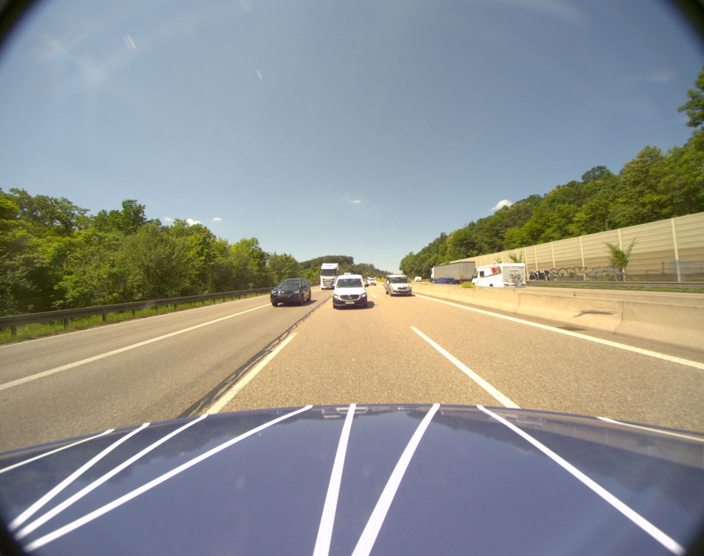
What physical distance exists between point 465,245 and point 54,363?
242 ft

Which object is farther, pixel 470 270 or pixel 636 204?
pixel 470 270

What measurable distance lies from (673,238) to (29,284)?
46108mm

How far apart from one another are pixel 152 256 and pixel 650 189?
45.8 m

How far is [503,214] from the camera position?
78192 mm

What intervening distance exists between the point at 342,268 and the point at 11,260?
37.7m

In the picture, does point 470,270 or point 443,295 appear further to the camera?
point 470,270

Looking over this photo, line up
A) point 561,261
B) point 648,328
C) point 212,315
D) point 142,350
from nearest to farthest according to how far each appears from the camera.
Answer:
point 648,328
point 142,350
point 212,315
point 561,261

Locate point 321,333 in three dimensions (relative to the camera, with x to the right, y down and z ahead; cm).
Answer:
(-98, 164, 767)

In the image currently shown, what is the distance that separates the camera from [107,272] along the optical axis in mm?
17471

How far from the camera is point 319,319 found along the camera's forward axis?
1037 cm

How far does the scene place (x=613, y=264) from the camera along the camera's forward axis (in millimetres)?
25203

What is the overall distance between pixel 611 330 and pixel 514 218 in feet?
254

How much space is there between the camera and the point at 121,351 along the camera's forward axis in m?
6.25

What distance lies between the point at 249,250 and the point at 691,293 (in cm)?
5193

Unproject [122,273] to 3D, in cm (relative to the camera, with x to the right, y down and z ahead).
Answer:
(-1755, -55, 1876)

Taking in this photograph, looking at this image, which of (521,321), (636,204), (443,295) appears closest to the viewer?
(521,321)

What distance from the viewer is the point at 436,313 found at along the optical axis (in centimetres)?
1101

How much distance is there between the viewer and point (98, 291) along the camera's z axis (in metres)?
17.2

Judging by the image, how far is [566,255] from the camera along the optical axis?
30.7 m

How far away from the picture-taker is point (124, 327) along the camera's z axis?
9762mm

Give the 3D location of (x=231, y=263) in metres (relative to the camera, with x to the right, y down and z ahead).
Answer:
(-17.23, -2.48, 34.99)

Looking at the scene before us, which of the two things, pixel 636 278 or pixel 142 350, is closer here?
pixel 142 350
